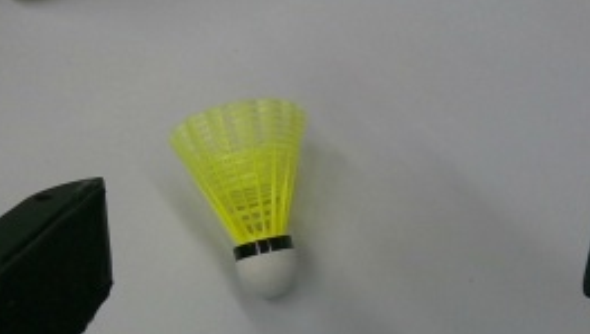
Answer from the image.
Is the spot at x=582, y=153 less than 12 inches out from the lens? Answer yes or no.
yes
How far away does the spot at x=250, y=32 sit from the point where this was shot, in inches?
12.2 inches
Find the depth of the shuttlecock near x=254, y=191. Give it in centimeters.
20.9 centimeters
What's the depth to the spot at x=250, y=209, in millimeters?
209 millimeters
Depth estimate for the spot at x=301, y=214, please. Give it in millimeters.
241 millimeters
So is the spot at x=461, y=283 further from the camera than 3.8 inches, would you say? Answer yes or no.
yes
